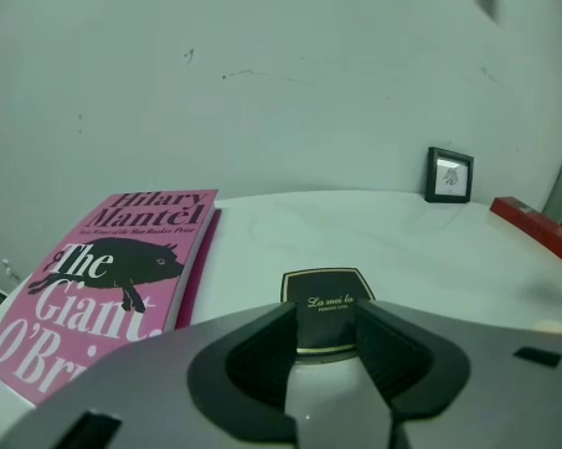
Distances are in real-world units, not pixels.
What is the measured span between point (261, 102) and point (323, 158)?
0.136 metres

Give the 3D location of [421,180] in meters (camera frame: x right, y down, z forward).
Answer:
(0.298, -0.094, 0.323)

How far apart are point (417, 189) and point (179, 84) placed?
1.603ft

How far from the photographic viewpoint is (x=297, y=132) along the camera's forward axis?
11.06 inches

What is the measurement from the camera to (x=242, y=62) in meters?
0.224

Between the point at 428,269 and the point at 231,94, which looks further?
the point at 231,94

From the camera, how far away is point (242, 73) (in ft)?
0.766

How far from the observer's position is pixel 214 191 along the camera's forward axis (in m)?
0.240

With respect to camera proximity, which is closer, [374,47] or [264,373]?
[264,373]

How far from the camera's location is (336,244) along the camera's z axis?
0.668 ft

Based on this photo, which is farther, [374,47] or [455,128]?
[455,128]

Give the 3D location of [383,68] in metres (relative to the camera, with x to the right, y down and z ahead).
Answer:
(0.156, -0.257, 0.217)

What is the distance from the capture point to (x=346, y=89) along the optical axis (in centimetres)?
24.2

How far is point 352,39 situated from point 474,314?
39.5 cm

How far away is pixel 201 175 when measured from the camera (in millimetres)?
316

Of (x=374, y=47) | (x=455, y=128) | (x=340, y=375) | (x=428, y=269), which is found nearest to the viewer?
(x=340, y=375)

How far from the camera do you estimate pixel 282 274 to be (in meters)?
0.171

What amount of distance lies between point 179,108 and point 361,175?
0.334 m

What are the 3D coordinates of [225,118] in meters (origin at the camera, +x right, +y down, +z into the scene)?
(-0.092, -0.162, 0.269)

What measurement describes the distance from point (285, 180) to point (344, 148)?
117 millimetres

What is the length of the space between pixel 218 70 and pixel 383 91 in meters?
0.266

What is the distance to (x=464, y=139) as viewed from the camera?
267 mm

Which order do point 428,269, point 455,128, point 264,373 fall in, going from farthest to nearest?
point 455,128, point 428,269, point 264,373
